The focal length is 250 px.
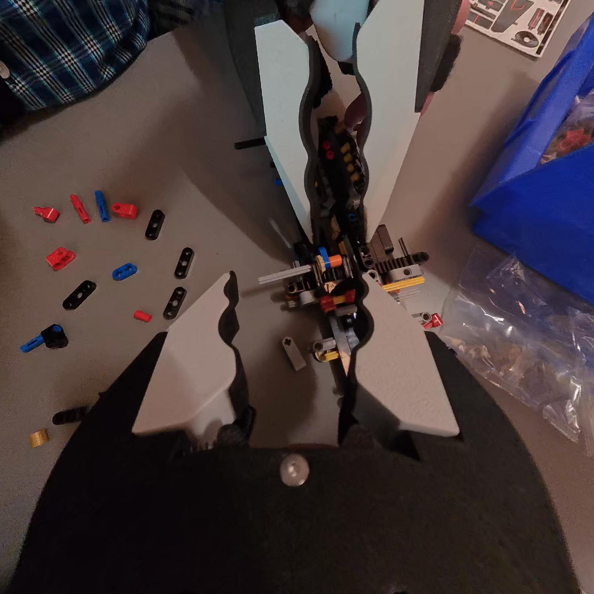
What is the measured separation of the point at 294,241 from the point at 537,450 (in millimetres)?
219

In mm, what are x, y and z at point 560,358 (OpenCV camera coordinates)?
(184, 43, 174)

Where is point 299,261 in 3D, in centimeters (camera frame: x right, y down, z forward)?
(0.2, -2.6, 17.9)

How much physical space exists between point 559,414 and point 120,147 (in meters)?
0.375

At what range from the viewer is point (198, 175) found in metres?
0.199

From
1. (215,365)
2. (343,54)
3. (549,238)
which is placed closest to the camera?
(215,365)

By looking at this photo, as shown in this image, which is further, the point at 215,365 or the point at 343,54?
the point at 343,54

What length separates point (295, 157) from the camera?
5.20 inches

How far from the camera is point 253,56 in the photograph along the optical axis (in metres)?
0.116

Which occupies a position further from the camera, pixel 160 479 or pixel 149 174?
pixel 149 174

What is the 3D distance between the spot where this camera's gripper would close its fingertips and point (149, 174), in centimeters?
15.0

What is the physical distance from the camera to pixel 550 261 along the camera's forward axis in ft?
0.576

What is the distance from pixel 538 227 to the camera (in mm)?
159

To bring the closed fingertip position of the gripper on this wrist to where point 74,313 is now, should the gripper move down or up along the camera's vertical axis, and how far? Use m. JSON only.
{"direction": "down", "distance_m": 0.026}

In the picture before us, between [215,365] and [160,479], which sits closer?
[160,479]

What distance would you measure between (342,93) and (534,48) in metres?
0.203

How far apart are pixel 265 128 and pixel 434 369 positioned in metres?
0.135

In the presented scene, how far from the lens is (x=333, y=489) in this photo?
4.7cm

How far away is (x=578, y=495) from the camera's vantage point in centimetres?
16.1

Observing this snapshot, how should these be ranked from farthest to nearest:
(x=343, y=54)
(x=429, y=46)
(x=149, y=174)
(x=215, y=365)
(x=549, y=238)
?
(x=149, y=174), (x=549, y=238), (x=343, y=54), (x=429, y=46), (x=215, y=365)

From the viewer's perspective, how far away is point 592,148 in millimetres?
109

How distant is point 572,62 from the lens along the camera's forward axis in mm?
173

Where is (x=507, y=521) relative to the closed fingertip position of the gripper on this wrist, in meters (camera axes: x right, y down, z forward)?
(0.038, 0.056, -0.106)

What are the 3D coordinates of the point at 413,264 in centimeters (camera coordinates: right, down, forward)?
(8.0, -2.3, 17.1)

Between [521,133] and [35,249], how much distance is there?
350mm

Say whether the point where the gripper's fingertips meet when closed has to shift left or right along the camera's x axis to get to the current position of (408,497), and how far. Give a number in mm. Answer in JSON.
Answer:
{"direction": "right", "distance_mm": 20}

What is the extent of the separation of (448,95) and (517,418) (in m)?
0.275
